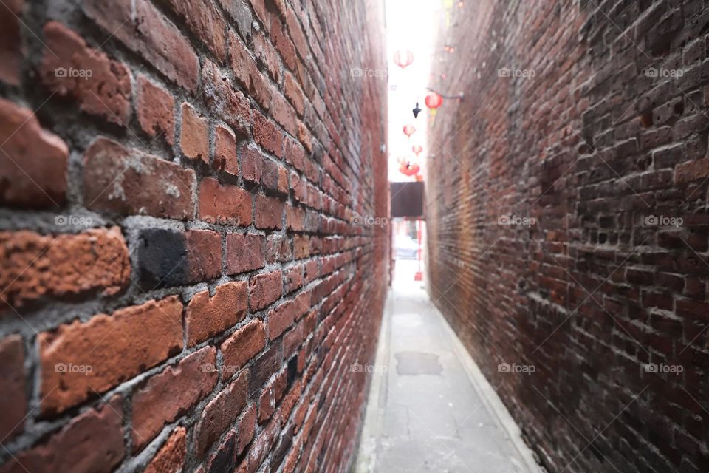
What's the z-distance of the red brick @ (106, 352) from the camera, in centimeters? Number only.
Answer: 38.8
